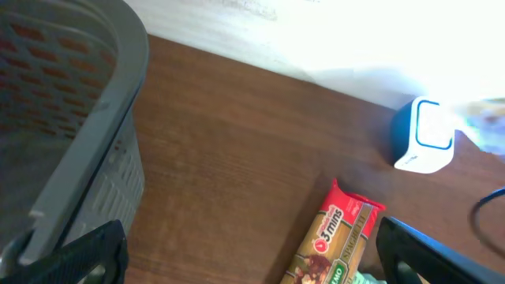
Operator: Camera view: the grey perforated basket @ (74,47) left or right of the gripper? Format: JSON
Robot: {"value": "left"}
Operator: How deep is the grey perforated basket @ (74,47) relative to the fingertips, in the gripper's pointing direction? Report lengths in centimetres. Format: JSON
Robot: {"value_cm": 16.7}
